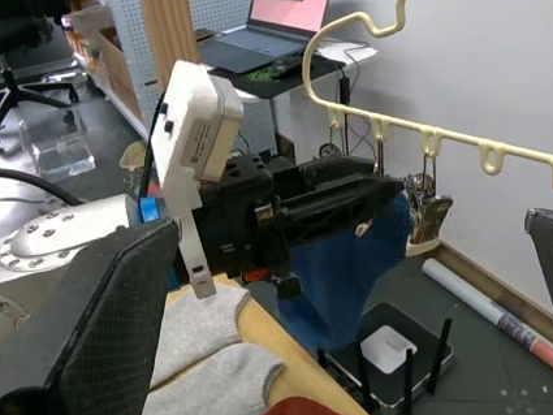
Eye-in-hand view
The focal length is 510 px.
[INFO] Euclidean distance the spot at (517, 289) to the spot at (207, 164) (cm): 120.7
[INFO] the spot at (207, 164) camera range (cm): 23.4
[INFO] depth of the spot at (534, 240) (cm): 10.4
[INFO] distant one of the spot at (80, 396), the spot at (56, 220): spot at (56, 220)
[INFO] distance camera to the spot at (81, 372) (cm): 6.7
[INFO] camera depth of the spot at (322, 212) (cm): 26.6
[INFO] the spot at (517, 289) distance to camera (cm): 123.8
